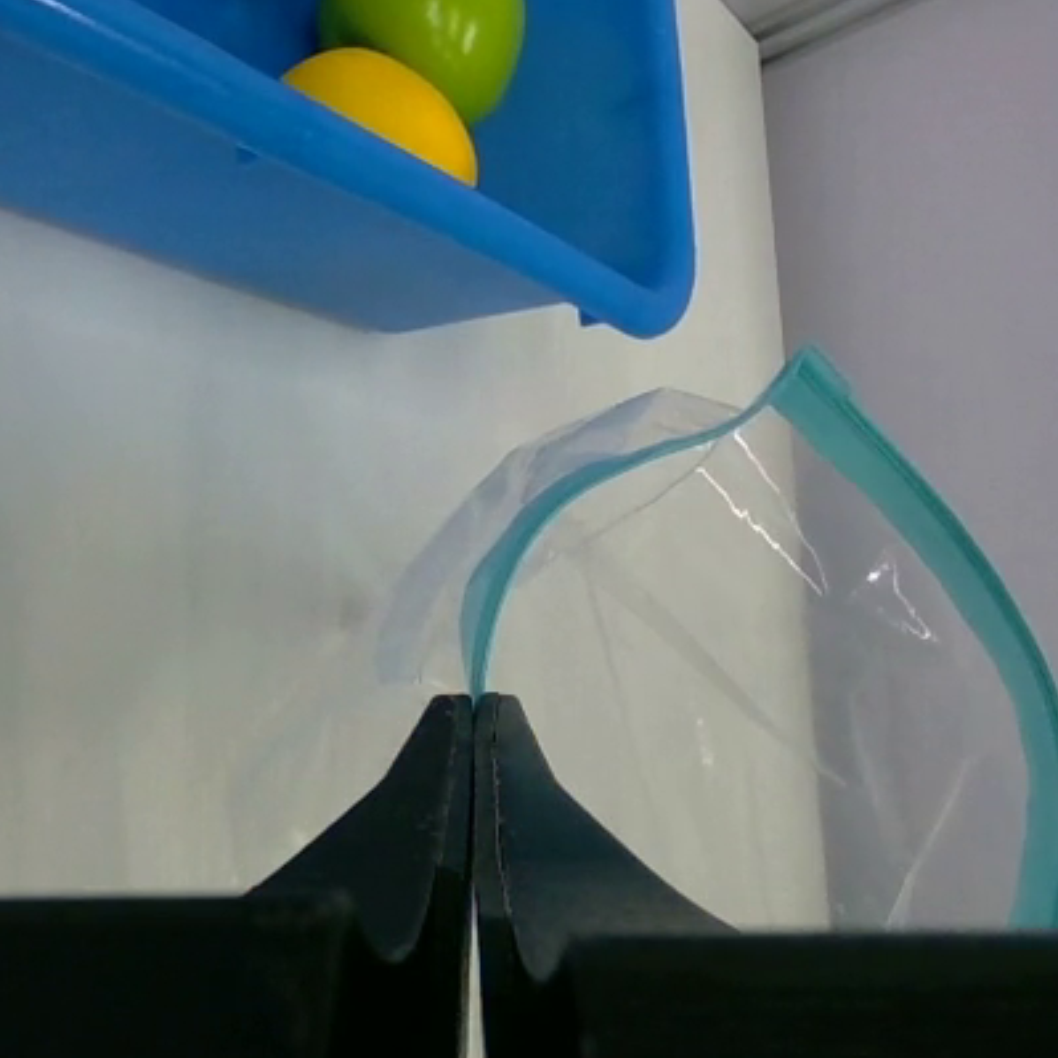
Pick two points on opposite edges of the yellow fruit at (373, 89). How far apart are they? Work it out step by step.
True size ≈ 5.9 cm
Edge pixels: (315, 57), (472, 145)
Size in pixels = √((472 - 315)² + (145 - 57)²) = 180 px
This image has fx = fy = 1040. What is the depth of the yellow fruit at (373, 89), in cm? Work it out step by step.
Depth = focal length · true size / size in pixels = 1040 · 5.9 / 180 = 34.1 cm
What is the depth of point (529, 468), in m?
0.492
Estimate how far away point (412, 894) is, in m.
0.081
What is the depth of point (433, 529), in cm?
44.3
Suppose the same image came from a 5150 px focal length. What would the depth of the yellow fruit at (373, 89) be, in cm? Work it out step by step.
Depth = focal length · true size / size in pixels = 5150 · 5.9 / 180 = 168.8 cm
